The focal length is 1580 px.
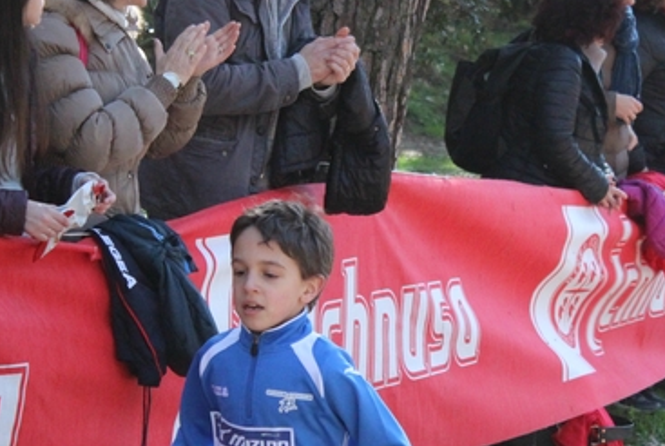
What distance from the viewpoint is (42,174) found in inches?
192

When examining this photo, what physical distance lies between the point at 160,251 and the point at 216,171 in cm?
89

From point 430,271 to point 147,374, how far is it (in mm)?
2068

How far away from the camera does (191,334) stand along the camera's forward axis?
4.76m

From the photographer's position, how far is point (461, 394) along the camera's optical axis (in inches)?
268

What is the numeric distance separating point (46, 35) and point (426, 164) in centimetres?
1105

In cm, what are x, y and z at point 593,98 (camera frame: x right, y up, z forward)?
(124, 59, 751)

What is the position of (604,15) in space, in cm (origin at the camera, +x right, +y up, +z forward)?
(126, 96, 731)

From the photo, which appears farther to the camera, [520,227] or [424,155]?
[424,155]

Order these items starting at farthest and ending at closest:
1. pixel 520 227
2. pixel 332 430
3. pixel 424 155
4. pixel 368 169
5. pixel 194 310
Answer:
1. pixel 424 155
2. pixel 520 227
3. pixel 368 169
4. pixel 194 310
5. pixel 332 430

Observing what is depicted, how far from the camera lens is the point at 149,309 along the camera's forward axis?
15.9 feet

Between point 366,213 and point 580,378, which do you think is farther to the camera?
point 580,378

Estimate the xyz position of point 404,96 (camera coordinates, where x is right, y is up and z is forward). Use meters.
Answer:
(0.33, 0.58, 7.29)

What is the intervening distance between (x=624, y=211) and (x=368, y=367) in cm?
224

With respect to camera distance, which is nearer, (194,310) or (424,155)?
(194,310)

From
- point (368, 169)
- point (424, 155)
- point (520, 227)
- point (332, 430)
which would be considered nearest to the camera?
point (332, 430)

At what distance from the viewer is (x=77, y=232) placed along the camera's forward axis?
16.0 ft

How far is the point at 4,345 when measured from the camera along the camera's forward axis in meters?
4.63

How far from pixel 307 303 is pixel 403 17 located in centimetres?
326

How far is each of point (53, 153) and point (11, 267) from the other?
0.46m

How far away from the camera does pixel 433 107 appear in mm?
19119

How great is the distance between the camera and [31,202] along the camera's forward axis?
183 inches

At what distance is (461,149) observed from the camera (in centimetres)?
758
